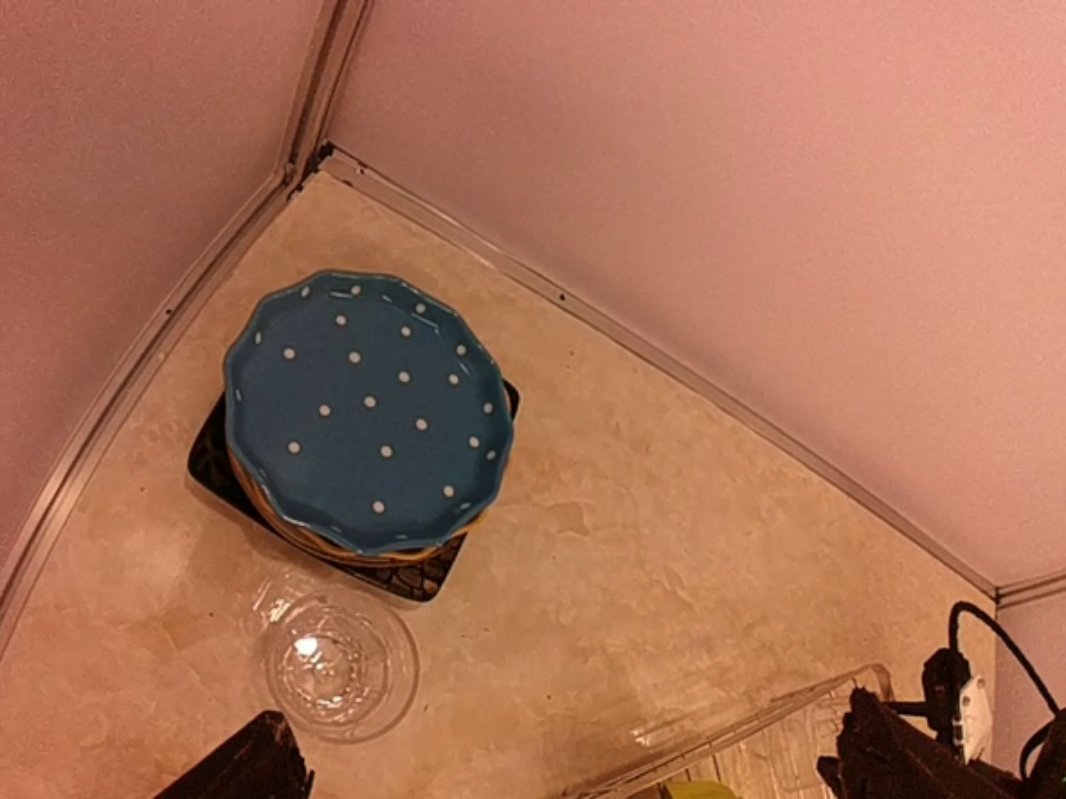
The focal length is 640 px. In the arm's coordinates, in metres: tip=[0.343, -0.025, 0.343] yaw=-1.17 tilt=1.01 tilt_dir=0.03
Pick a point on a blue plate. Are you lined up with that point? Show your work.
Blue plate: at (368, 414)
Going straight down, the gripper lands at: (305, 718)
Offset right in the image ≈ 0.013 m
Offset up in the image ≈ 0.192 m
Image right, in the arm's axes = (cos(yaw), sin(yaw)) = (cos(-1.17), sin(-1.17)) = (0.390, -0.921)
Image up, in the arm's axes = (-sin(yaw), cos(yaw)) = (0.921, 0.390)
Move = offset right * image right + offset up * image up = 0.013 * (0.390, -0.921) + 0.192 * (0.921, 0.390) = (0.182, 0.063) m
Goal = tip + move = (0.343, -0.025) + (0.182, 0.063) = (0.525, 0.038) m
Distance to move = sqrt(0.182^2 + 0.063^2) = 0.193 m
Lined up (within 0.02 m)? 0.193 >= 0.02, so no
